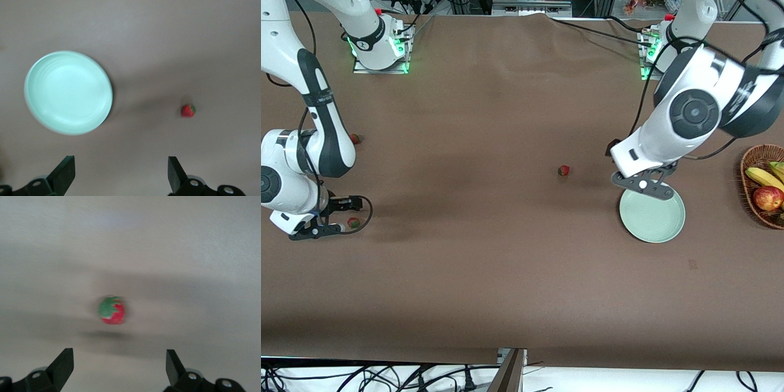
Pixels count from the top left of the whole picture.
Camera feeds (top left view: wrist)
### What's the lateral misalignment of the plate at (98, 81) relative to the jaws?
left 2.7 inches

### Estimate the distance between the camera and the plate at (98, 81).
14.7 inches

### For the plate at (98, 81), give the up-or-down offset from the gripper's boresight in the wrist image.
up 3.4 inches

